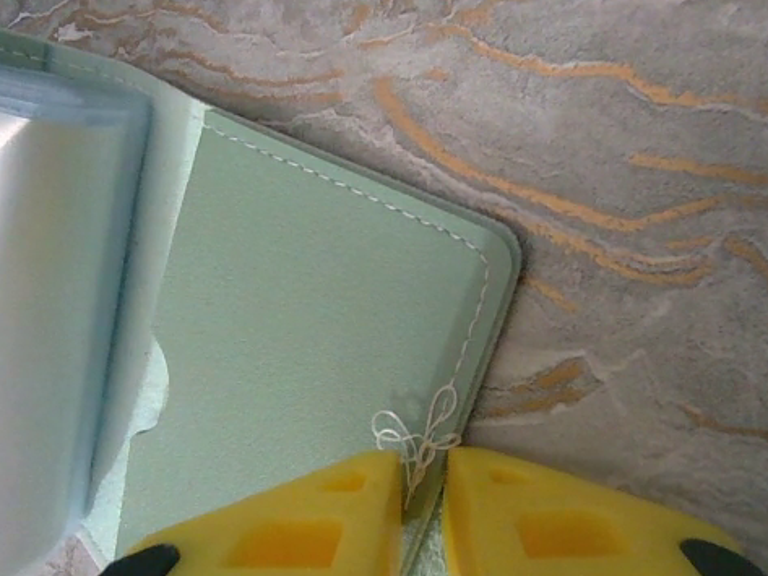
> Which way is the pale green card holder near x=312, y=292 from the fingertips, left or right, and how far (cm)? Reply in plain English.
Measured left/right from the fingertips, the pale green card holder near x=312, y=292 sits 1.9 centimetres left.
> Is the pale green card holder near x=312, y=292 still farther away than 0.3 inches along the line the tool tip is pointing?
yes
